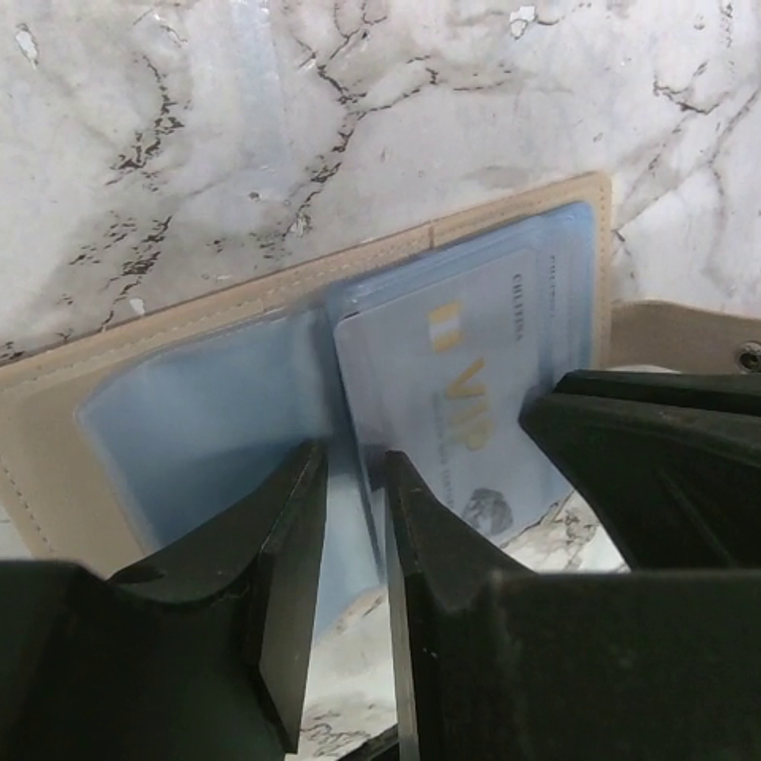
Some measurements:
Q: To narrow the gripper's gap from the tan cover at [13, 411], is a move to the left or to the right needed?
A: left
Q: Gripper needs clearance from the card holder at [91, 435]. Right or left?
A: right
